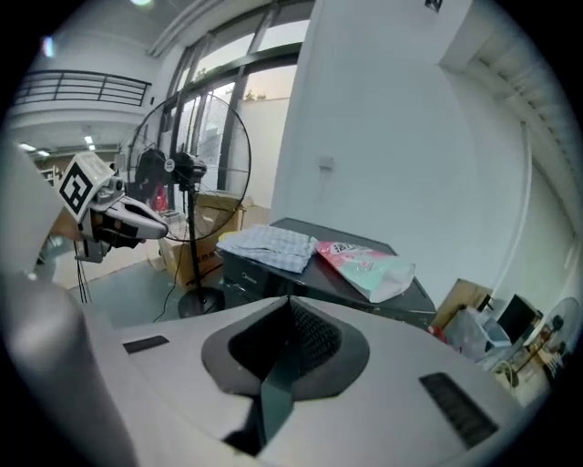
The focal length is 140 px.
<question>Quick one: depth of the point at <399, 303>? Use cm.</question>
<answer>The camera is 24.8cm from the point at <399, 303>.</answer>
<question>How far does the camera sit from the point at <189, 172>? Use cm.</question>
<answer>Maybe 60.0cm.</answer>
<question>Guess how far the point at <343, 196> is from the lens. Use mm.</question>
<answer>It's roughly 916mm from the lens.</answer>
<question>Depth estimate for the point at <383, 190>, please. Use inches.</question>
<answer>Estimated at 31.6in.</answer>
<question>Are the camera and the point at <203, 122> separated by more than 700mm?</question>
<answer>Yes</answer>
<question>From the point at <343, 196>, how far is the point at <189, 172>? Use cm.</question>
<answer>Best guess: 96.6cm.</answer>
